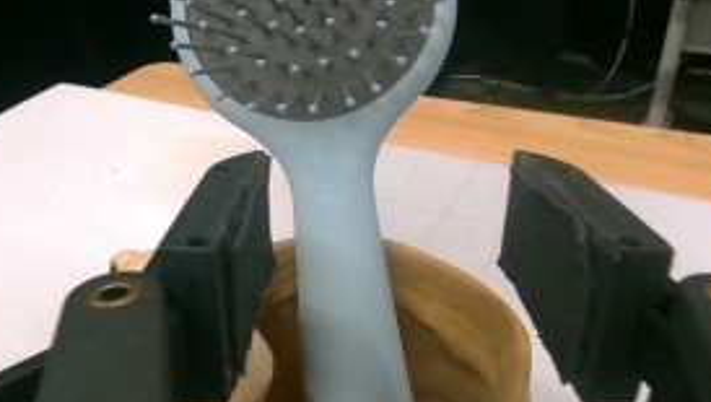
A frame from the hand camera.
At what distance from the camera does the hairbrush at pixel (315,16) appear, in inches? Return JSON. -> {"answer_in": 3.6}
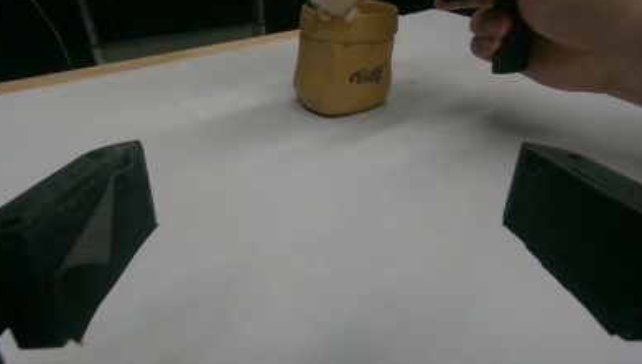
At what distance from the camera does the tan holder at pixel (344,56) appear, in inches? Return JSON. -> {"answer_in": 10.4}
